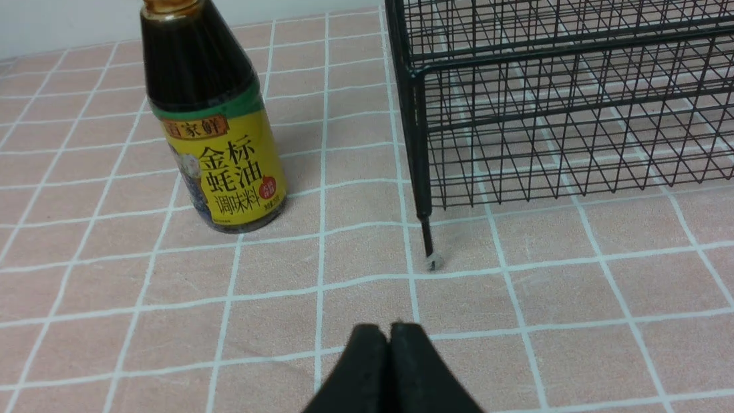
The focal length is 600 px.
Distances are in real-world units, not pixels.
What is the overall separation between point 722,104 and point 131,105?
0.445 metres

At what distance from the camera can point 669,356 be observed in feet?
0.897

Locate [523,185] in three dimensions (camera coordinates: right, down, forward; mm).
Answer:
(97, -13, 373)

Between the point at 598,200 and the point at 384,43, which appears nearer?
the point at 598,200

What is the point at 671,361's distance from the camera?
272 millimetres

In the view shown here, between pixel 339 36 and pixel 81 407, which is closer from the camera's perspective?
pixel 81 407

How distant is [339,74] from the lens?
0.503 metres

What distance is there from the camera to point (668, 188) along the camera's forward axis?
0.358m

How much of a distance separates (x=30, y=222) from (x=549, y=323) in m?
0.331

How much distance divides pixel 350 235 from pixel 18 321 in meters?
0.189

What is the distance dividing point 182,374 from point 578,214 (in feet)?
0.762

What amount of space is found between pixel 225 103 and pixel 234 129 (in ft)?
0.054

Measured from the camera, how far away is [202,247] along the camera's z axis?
0.365 meters

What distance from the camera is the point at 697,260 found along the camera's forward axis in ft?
1.031

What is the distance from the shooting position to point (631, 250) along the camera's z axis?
32.4cm

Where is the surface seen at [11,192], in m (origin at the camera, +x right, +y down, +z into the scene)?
(-0.250, -0.010, 0.429)

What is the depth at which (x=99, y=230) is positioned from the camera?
0.387 metres

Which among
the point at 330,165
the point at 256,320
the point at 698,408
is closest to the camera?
the point at 698,408

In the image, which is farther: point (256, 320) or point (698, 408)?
point (256, 320)

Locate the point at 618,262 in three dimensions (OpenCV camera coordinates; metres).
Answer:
(0.133, 0.030, 0.318)

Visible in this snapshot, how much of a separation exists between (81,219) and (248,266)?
0.428 feet

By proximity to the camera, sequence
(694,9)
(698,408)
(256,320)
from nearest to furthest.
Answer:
(698,408), (256,320), (694,9)

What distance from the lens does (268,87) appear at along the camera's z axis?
50.0 cm
